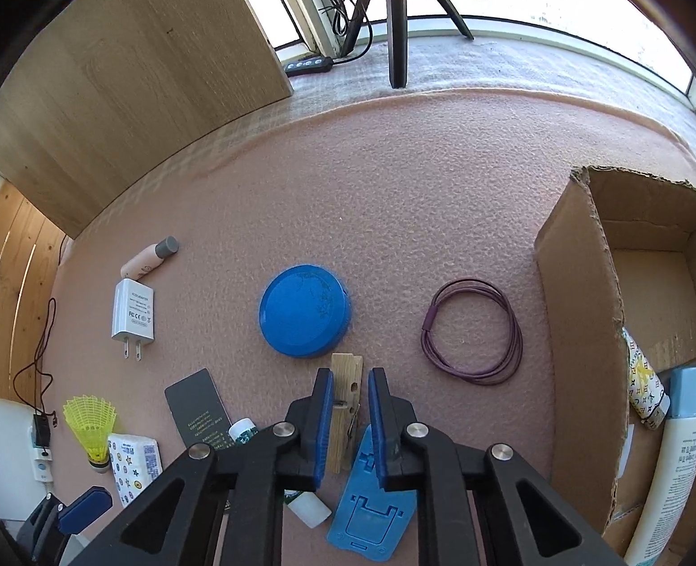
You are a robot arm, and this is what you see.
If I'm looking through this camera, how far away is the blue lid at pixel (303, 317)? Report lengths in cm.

It's 13.7 cm away.

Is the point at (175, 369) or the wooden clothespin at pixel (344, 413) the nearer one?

I'd say the wooden clothespin at pixel (344, 413).

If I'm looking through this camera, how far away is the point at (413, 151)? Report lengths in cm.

Roughly 17.3 cm.

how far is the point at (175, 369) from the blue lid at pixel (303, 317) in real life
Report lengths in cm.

11.6 cm or so.

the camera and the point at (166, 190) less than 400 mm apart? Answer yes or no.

Yes.

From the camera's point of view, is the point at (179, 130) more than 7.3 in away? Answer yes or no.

Yes.

